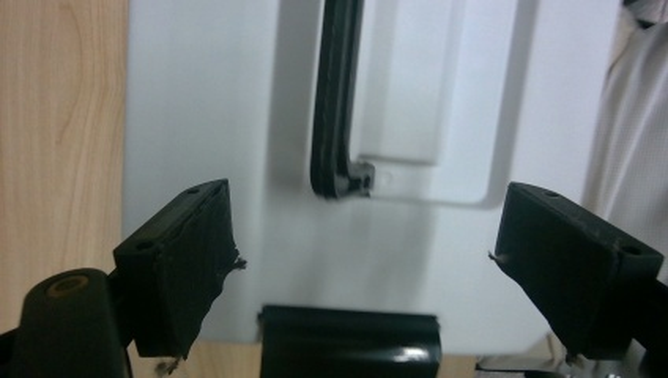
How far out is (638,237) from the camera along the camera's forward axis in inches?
11.33

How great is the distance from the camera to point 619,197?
29.2 cm

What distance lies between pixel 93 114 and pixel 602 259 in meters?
0.30

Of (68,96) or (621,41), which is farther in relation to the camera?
(621,41)

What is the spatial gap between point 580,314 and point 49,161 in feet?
1.06

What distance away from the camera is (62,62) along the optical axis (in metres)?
0.24

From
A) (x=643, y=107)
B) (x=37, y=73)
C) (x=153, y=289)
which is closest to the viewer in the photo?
(x=153, y=289)

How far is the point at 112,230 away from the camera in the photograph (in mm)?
261

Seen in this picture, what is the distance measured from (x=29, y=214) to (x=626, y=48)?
53.3 centimetres

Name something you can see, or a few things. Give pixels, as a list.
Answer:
- latch [352, 344]

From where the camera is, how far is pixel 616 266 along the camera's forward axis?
6.4cm

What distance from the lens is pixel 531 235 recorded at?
86 millimetres

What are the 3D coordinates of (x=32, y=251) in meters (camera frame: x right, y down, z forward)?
(-0.231, 0.047, 0.259)

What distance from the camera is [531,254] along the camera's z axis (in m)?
0.09

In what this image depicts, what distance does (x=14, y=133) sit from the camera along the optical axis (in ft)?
0.81

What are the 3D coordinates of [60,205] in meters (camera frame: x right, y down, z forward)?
(-0.206, 0.012, 0.256)

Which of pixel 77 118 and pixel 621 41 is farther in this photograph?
pixel 621 41

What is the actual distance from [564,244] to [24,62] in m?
0.34
